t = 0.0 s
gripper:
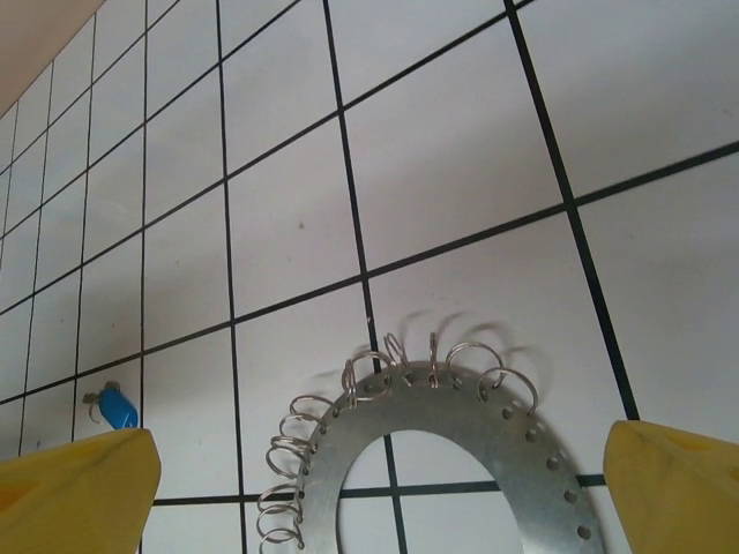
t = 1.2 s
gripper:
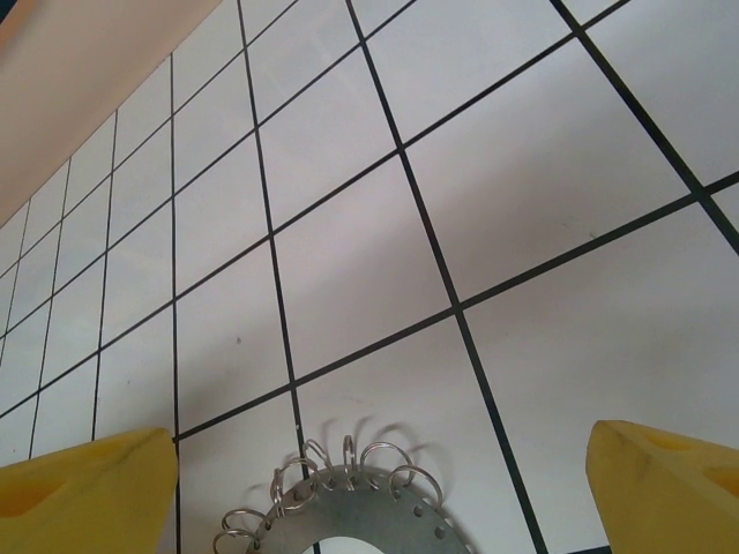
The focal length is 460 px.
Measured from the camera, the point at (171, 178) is 39.3 centimetres away.
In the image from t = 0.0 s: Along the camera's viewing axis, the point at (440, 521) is 18.6 centimetres out.
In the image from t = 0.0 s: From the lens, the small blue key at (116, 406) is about 33.2 centimetres away.
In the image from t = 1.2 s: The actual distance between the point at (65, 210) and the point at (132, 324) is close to 25.2 centimetres.
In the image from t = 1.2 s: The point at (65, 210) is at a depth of 51.4 centimetres.
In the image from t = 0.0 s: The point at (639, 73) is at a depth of 17.3 centimetres.
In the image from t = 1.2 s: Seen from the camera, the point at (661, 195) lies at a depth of 17.0 centimetres.
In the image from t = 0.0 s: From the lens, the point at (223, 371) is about 27.7 centimetres away.
